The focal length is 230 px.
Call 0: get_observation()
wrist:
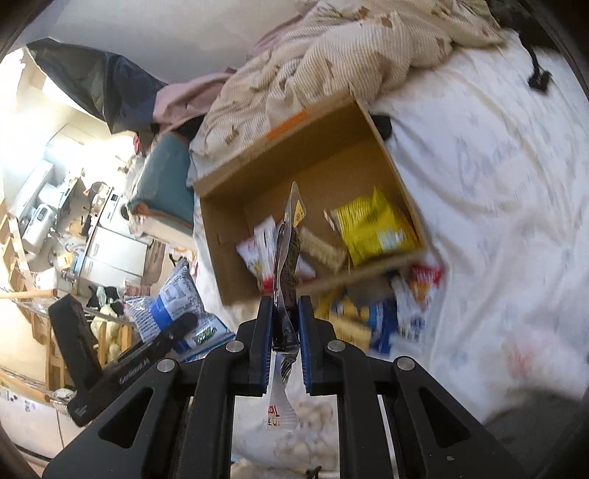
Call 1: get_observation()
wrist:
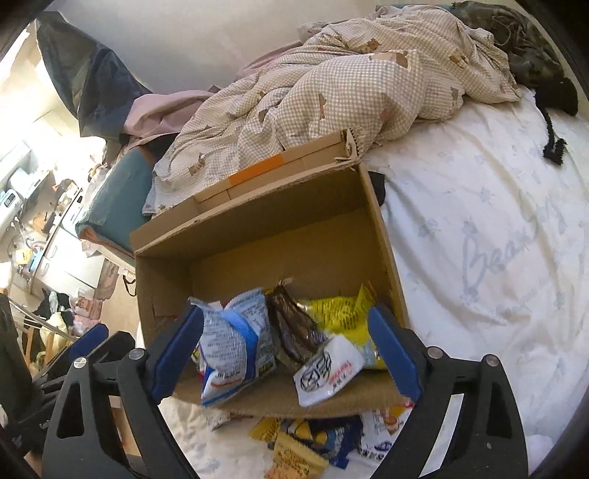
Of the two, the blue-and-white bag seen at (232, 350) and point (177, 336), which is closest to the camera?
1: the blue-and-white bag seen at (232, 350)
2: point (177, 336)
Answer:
2
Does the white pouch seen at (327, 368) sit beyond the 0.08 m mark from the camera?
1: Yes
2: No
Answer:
1
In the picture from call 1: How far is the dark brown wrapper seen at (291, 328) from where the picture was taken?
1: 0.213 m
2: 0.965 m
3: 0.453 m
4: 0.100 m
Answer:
1
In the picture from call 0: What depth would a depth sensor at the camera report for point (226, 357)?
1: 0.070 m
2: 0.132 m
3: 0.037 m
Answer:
1
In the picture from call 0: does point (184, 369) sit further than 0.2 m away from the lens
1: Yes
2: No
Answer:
2
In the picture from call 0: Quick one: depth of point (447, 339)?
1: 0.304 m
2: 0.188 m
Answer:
2
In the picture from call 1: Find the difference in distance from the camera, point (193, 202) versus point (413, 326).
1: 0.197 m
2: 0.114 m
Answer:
1
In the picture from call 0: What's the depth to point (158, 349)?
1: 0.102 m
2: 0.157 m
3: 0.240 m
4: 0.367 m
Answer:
2
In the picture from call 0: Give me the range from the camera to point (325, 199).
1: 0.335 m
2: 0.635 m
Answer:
1
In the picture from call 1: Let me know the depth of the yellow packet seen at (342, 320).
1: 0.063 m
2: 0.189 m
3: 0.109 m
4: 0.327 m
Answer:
2
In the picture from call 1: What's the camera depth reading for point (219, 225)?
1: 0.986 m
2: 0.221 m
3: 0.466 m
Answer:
2
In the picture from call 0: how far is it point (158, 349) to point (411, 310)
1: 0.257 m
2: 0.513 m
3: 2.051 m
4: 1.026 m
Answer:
1
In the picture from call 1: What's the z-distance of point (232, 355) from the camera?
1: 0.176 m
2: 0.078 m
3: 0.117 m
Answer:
1
